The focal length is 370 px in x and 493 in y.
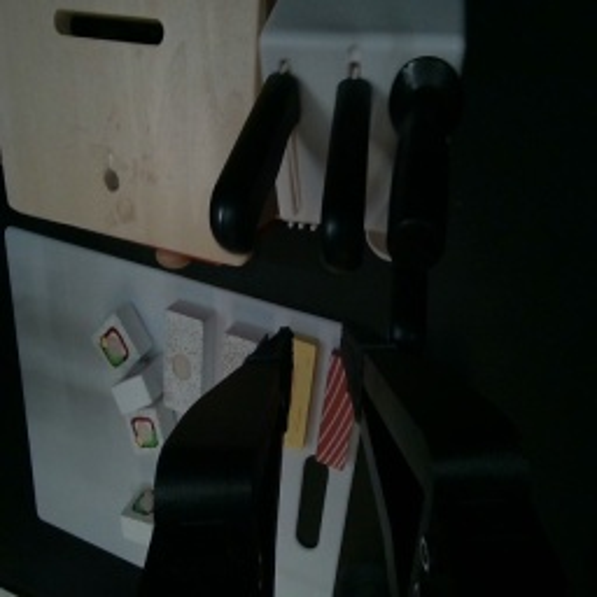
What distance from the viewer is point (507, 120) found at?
0.227m

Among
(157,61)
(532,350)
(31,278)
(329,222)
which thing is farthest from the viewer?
(31,278)

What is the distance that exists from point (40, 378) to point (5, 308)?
2.66 inches

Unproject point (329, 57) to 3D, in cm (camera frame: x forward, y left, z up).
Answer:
(12.4, -1.0, 6.1)

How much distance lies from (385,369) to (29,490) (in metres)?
0.552

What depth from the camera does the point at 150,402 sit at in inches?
12.49

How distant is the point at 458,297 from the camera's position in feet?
0.851

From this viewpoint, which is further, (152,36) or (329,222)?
(152,36)

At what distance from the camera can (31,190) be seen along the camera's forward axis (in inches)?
7.83

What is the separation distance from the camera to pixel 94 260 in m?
0.346

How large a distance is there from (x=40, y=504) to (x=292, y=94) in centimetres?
54.0

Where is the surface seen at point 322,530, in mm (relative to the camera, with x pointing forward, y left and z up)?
(341, -21, -164)

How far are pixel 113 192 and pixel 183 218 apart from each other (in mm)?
40

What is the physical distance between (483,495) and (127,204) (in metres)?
0.180

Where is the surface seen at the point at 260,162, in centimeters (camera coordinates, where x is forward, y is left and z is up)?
(11.4, 1.3, 3.1)

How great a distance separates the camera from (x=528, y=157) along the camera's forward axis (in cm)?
22.8

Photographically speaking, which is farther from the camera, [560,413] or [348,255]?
[560,413]

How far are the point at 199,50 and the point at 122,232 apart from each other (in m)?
0.081

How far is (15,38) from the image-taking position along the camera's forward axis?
0.178 metres

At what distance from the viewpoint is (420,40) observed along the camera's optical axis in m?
0.114

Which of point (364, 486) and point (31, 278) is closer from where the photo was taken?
point (364, 486)

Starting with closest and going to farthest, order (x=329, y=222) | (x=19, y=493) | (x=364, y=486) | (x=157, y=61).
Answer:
(x=329, y=222)
(x=157, y=61)
(x=364, y=486)
(x=19, y=493)

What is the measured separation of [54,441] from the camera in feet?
1.404
